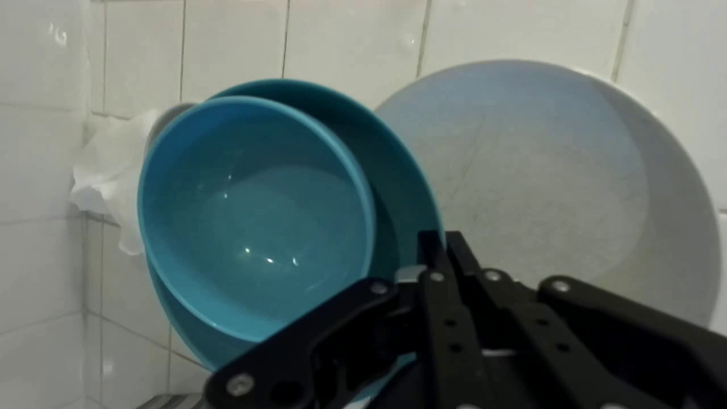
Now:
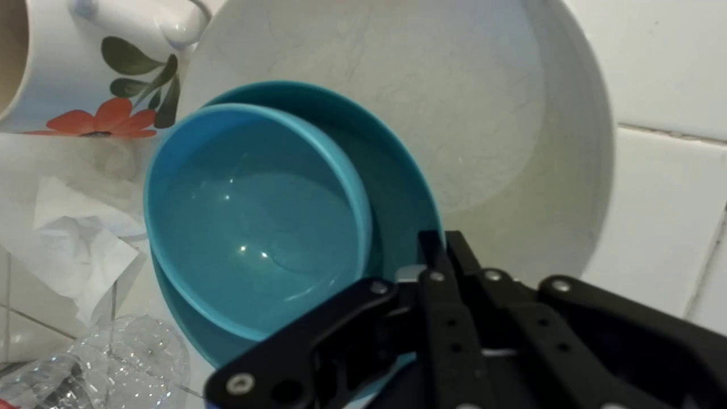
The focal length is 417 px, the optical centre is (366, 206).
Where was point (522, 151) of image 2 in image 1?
[629, 237]
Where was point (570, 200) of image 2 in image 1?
[680, 283]
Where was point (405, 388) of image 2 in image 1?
on the gripper
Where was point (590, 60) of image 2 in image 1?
[691, 169]
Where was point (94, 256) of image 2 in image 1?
hidden
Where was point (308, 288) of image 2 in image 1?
hidden
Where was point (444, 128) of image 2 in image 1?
[553, 215]
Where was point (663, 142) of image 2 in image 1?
out of view
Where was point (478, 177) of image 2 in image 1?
[588, 257]
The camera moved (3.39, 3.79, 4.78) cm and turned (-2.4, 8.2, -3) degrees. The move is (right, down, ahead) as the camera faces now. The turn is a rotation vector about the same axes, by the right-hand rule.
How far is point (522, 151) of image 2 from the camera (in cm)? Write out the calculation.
Match in image 1: (629, 237)
Lens distortion: small
Corrected for the turn = (629, 237) rotated by (2.4, -8.2, 3) degrees = (550, 229)
Parallax in y = 229 - 151 = 78 px
Pixels from centre = 229 - 206 = 23 px
Depth = (focal length * move down - pixels from centre * move ahead) / parallax = (417 * 3.79 - 23 * 4.78) / 78 = (1580.43 - 109.94) / 78 = 1470.49 / 78 = 18.9 cm
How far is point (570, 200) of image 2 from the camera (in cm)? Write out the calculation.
Match in image 1: (680, 283)
Lens distortion: small
Corrected for the turn = (680, 283) rotated by (2.4, -8.2, 3) degrees = (590, 272)
Parallax in y = 272 - 200 = 72 px
Pixels from centre = 272 - 206 = 66 px
Depth = (focal length * move down - pixels from centre * move ahead) / parallax = (417 * 3.79 - 66 * 4.78) / 72 = (1580.43 - 315.48) / 72 = 1264.95 / 72 = 17.6 cm
